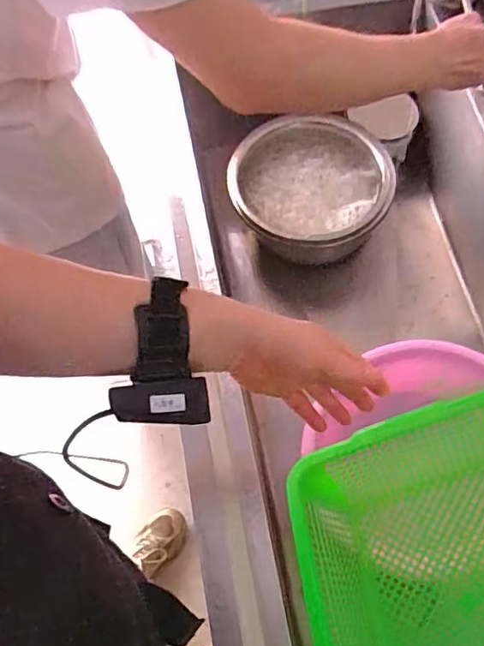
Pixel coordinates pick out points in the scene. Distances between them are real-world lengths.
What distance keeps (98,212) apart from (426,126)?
1.809ft

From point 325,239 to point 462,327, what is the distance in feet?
0.877

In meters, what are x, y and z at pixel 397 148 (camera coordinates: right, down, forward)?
(0.291, -0.284, 0.985)

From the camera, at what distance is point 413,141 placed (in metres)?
0.974

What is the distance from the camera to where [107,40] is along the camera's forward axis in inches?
27.68

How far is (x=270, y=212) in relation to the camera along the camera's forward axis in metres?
0.913

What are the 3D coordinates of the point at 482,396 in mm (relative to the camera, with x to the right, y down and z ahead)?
(251, 80, 510)

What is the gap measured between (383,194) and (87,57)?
44.9 centimetres

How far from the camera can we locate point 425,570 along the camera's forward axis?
1.706ft

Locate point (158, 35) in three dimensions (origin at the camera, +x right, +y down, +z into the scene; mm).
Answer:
(-55, -221, 516)

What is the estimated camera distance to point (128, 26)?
0.678 meters

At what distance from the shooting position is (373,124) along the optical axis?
952mm

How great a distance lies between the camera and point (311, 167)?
3.155 feet

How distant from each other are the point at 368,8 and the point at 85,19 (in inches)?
18.76

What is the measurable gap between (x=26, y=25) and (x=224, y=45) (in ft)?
0.532

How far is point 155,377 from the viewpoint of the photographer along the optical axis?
1.332 feet

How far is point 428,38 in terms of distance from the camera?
64.2cm

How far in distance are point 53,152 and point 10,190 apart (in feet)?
0.269
